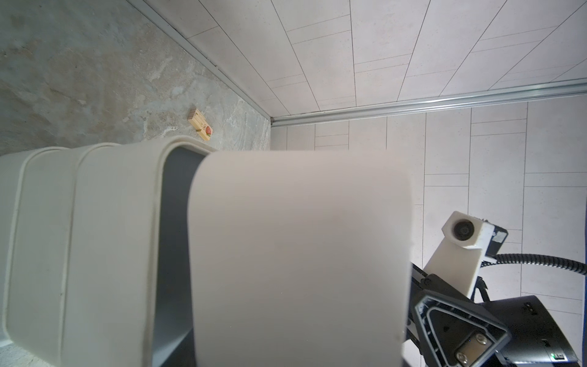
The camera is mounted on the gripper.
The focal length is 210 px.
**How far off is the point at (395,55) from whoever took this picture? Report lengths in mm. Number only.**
475

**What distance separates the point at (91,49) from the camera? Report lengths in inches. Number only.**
11

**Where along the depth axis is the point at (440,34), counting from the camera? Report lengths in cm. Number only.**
42

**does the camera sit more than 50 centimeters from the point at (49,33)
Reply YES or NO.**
NO.

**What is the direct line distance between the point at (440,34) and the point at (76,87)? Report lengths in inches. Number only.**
25

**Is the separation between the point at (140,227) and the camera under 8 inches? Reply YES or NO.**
YES.

